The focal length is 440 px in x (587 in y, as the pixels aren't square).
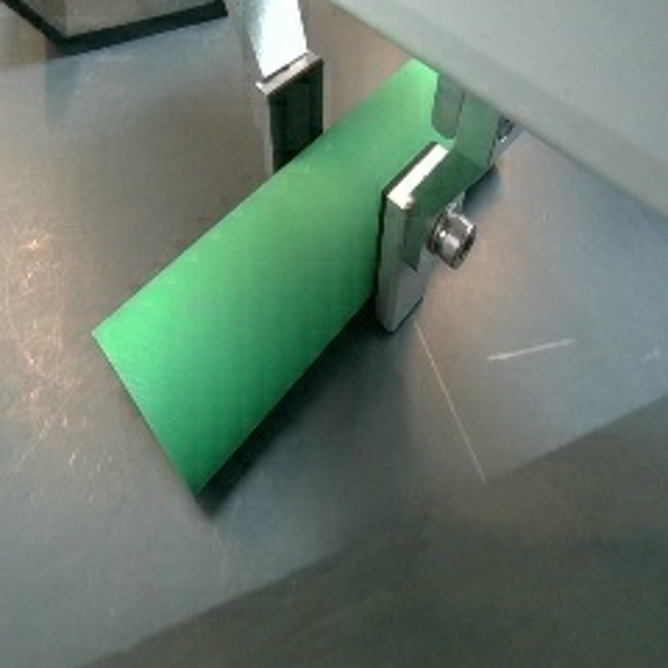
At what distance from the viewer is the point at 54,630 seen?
4.01 inches

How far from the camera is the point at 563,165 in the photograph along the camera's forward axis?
0.175 meters

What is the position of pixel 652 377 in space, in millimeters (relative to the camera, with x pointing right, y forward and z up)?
(97, 134, -10)

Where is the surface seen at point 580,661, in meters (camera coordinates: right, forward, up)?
(0.037, 0.067, -0.037)

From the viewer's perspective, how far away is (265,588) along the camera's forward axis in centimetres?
10.1

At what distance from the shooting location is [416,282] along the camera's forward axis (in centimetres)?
13.6

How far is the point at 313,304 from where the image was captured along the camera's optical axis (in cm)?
12.8

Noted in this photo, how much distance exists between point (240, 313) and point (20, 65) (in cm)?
17.4

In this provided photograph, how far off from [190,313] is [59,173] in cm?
10.0

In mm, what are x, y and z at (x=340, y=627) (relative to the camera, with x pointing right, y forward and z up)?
(1, 86, -44)

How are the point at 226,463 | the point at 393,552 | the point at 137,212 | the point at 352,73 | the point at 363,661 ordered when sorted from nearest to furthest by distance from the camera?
the point at 363,661 < the point at 393,552 < the point at 226,463 < the point at 137,212 < the point at 352,73

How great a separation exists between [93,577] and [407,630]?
7.9 centimetres

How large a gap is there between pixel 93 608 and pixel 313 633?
5.8 centimetres

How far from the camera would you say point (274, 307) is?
0.122 m

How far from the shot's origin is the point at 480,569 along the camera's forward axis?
0.289 ft

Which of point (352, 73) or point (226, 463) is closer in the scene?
point (226, 463)

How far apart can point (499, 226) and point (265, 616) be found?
0.125 meters

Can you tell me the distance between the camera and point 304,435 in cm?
12.4

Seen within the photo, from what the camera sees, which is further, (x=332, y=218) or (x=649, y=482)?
(x=332, y=218)

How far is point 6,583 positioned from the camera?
106 mm

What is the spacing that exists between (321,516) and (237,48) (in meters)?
0.173

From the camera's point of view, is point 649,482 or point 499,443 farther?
point 499,443

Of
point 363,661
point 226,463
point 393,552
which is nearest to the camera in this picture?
point 363,661
